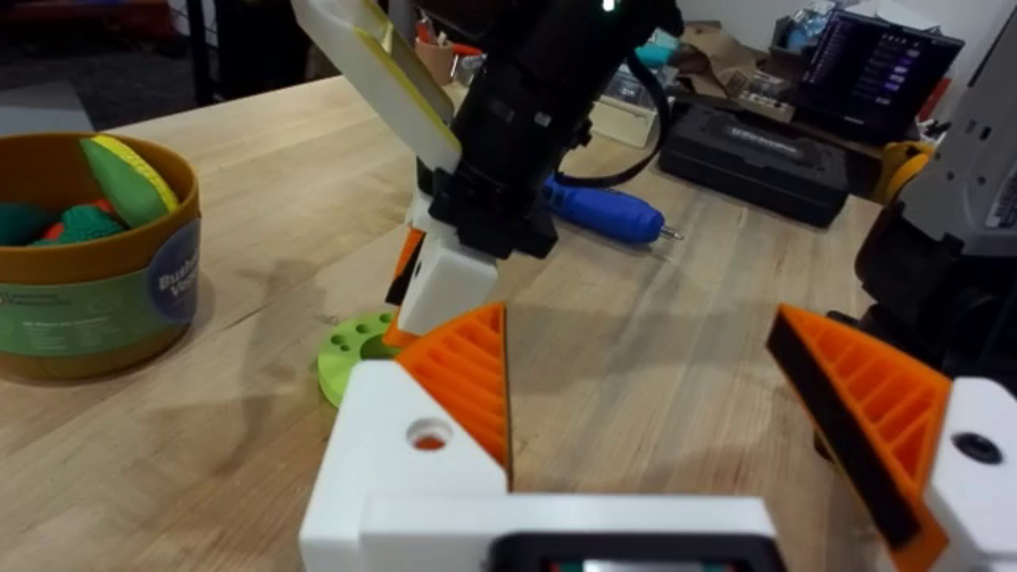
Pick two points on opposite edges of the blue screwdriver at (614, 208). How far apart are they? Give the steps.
Real size ≈ 4.9 cm
Endpoints: (605, 236), (620, 192)
Apparent size = √((620 - 605)² + (236 - 192)²) = 46 px
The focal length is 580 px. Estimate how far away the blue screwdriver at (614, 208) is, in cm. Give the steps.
Depth = focal length × real size / apparent size = 580 × 4.9 / 46 = 61.8 cm
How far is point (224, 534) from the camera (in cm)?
28.6
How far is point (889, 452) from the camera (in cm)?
11.4
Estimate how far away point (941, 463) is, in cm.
10.3
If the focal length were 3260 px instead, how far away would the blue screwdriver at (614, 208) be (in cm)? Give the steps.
Depth = focal length × real size / apparent size = 3260 × 4.9 / 46 = 347.3 cm
